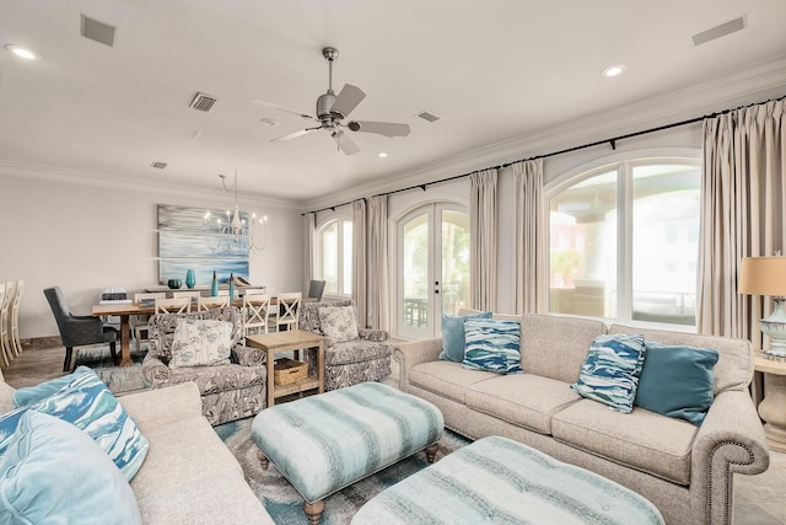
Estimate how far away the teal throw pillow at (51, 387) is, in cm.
146.1
